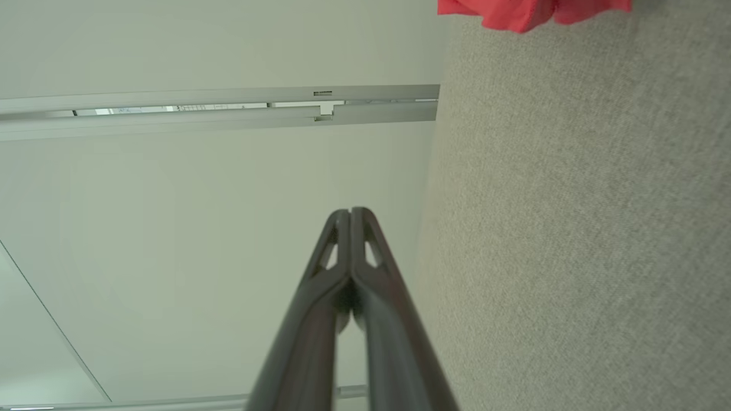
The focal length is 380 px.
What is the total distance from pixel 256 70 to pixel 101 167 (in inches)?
13.75

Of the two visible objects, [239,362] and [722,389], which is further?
[239,362]

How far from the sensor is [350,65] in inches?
25.14

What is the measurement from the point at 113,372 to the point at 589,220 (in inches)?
46.56

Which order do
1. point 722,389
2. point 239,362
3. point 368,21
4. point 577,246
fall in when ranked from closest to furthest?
point 722,389 < point 577,246 < point 368,21 < point 239,362

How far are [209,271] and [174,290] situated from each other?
10.2 cm

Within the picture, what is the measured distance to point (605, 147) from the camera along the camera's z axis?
17.4 centimetres

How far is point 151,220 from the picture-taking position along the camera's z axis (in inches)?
28.86

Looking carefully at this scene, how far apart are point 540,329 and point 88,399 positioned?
4.155ft

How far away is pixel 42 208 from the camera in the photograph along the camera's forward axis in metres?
0.690

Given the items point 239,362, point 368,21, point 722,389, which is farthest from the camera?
point 239,362

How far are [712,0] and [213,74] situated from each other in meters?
0.638

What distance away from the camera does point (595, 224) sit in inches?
7.22

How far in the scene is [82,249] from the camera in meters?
0.749

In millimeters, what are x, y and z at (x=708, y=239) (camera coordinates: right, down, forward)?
(117, 11, 133)

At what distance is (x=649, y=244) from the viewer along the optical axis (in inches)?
6.14

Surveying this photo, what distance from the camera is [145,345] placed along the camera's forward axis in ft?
3.014

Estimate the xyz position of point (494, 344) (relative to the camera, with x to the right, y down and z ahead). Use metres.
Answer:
(0.097, 0.105, 0.298)

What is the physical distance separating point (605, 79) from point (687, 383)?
0.412ft

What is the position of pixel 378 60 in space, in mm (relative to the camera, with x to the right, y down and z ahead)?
(22, -249, 641)

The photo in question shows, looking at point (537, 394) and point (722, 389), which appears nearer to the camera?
point (722, 389)

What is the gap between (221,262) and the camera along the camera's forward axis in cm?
81.2

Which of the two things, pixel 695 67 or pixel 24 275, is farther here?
pixel 24 275
